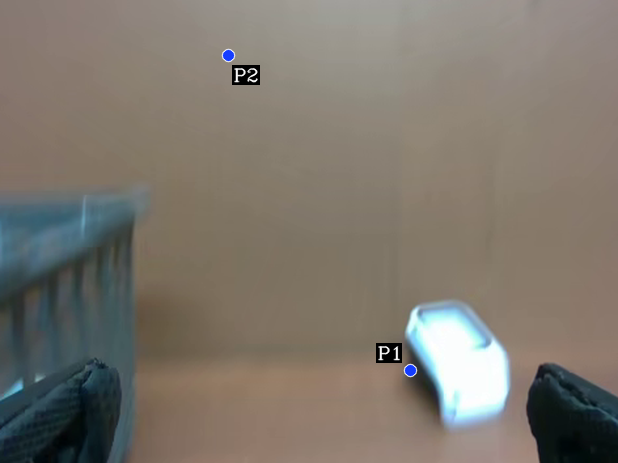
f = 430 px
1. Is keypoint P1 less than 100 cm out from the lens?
yes
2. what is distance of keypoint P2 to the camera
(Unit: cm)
59.5
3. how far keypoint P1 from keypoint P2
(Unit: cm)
52.2
